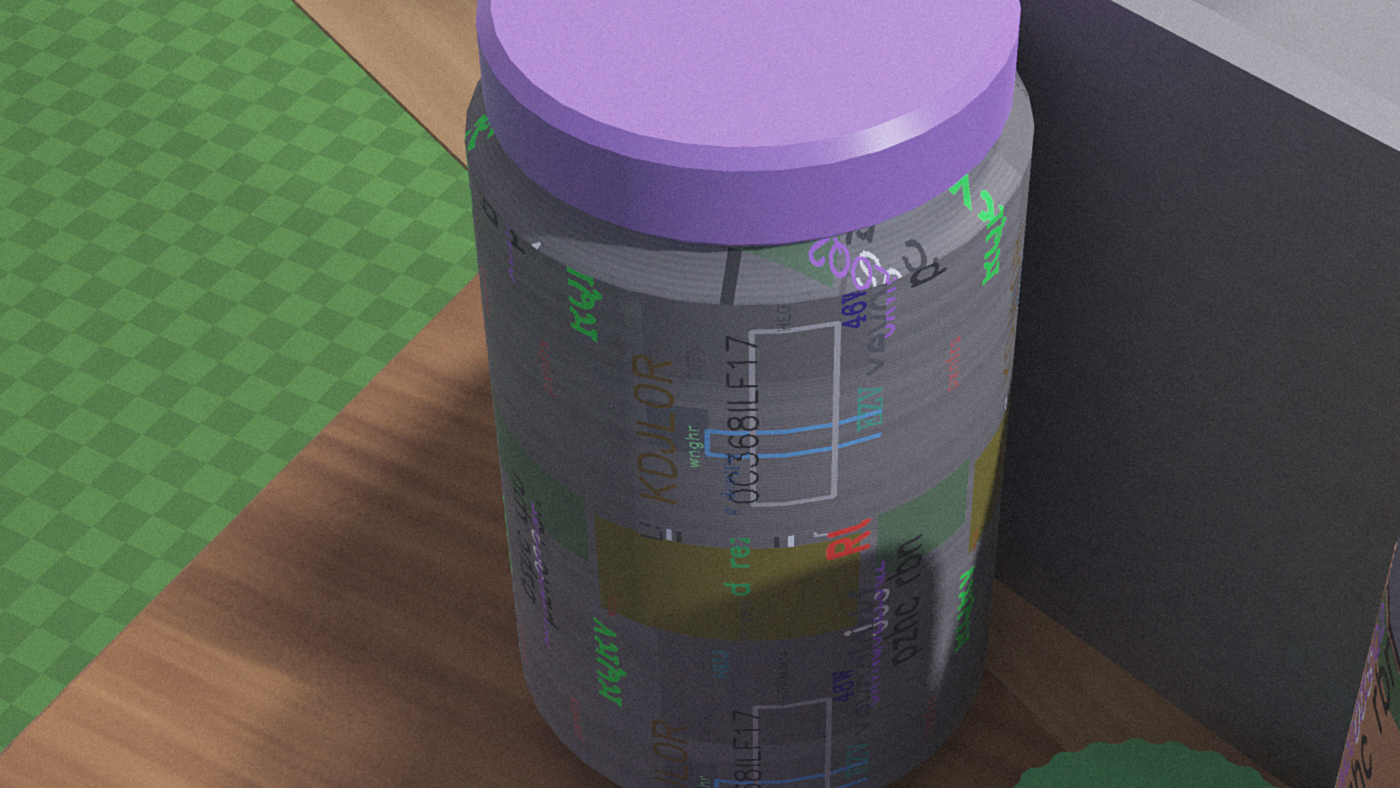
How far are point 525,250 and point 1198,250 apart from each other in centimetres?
9.1

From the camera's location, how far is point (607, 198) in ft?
0.97

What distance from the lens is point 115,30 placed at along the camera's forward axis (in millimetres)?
2141

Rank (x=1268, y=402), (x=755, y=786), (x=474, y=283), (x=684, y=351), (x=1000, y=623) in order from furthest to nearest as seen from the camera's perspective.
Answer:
(x=474, y=283)
(x=1000, y=623)
(x=755, y=786)
(x=1268, y=402)
(x=684, y=351)

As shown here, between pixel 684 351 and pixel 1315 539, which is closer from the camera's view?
pixel 684 351

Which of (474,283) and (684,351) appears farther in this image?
(474,283)

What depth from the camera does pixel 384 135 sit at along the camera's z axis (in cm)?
202.5

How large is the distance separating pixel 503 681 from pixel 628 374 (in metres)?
0.10

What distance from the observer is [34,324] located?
1.86 meters

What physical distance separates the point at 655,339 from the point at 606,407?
0.02 meters

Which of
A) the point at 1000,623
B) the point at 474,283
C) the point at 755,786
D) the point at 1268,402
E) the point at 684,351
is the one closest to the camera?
the point at 684,351

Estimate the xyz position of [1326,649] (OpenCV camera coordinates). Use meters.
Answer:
(0.089, 0.036, 0.353)

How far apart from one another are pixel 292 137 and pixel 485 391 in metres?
1.62

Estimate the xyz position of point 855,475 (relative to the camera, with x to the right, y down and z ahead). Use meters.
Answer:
(0.020, 0.011, 0.320)

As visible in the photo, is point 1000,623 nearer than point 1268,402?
No

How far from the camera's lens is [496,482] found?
0.43m

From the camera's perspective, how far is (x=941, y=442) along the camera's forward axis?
32.6cm

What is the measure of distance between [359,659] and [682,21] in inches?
5.49

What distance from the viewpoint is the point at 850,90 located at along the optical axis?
294 mm

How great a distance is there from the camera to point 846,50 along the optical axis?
300 millimetres

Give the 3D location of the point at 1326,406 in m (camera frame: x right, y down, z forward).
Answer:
(0.083, 0.002, 0.328)

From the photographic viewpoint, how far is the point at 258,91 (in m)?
2.07

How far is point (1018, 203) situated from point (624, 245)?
0.05 m
